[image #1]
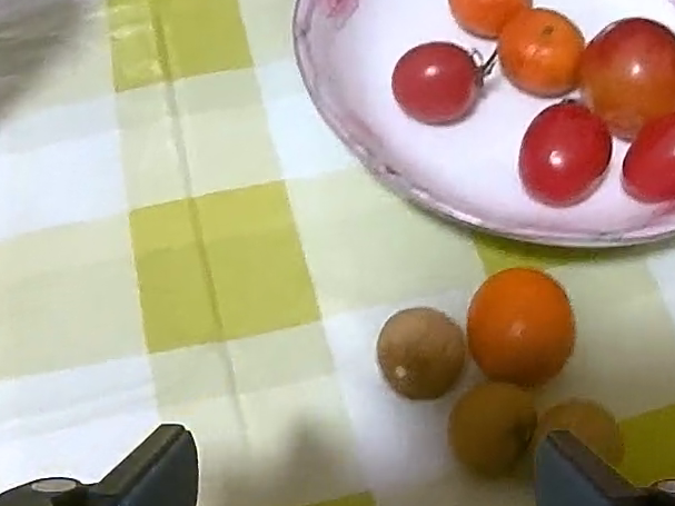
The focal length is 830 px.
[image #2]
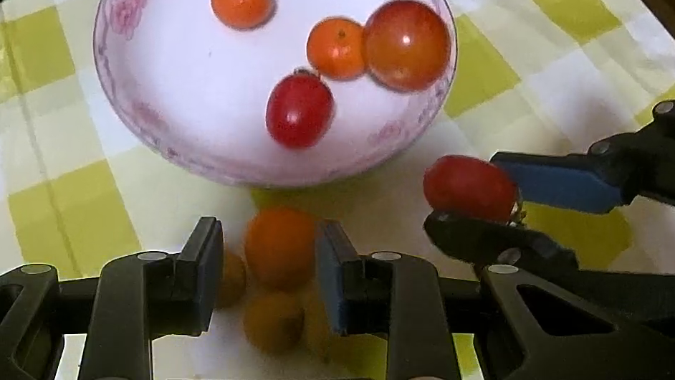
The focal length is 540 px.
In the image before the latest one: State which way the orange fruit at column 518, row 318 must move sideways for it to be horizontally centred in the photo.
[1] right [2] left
2
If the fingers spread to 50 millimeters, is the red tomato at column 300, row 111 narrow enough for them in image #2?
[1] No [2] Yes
2
